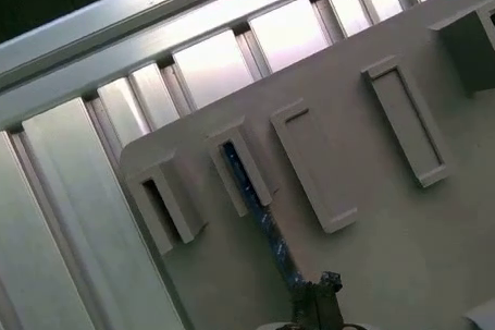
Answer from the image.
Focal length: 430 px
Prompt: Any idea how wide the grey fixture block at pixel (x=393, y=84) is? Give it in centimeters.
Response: The physical width of the grey fixture block at pixel (x=393, y=84) comes out to 1.9 centimeters.

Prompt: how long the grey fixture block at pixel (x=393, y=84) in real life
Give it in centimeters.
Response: The longest visible dimension of the grey fixture block at pixel (x=393, y=84) is 5.8 centimeters.

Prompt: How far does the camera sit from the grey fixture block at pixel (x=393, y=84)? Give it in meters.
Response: From the lens, the grey fixture block at pixel (x=393, y=84) is about 0.192 meters away.

